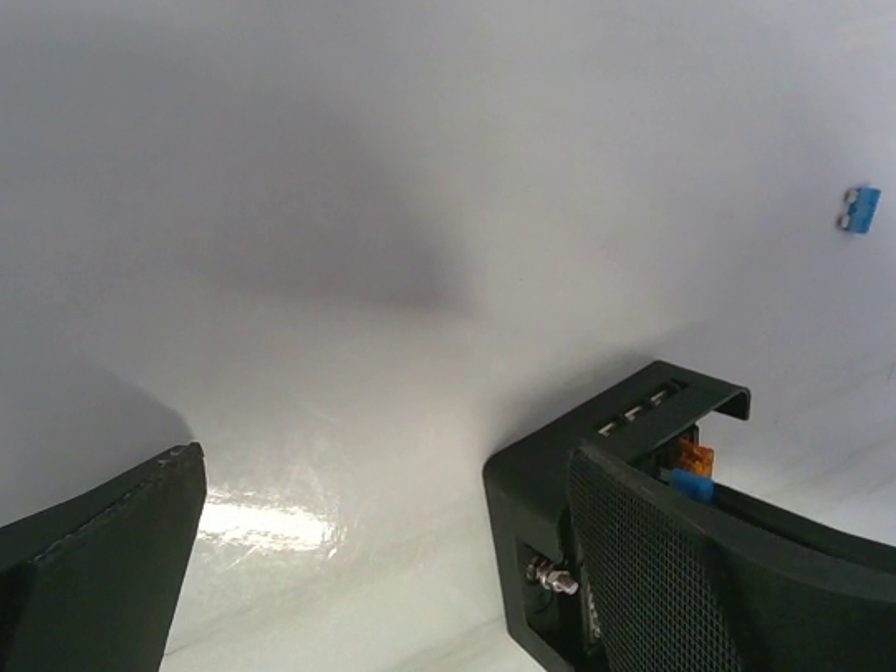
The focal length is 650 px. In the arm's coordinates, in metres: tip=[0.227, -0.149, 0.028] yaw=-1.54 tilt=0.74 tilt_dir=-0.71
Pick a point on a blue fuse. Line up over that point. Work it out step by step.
Blue fuse: at (860, 197)
Spot straight below the gripper: (317, 419)
Error right in the image ≈ 0.249 m
Error up in the image ≈ 0.045 m
Image right, in the arm's axes = (cos(yaw), sin(yaw)) = (cos(-1.54), sin(-1.54)) = (0.031, -1.000)
Image up, in the arm's axes = (-sin(yaw), cos(yaw)) = (1.000, 0.031)
Move = error right · image right + error up · image up = 0.249 · (0.031, -1.000) + 0.045 · (1.000, 0.031) = (0.053, -0.248) m
New position = tip + move = (0.227, -0.149) + (0.053, -0.248) = (0.280, -0.397) m
Length of the move = √(0.053² + (-0.248)²) = 0.254 m
Lined up before the move (within 0.02 m)? 0.254 ≥ 0.02, so no
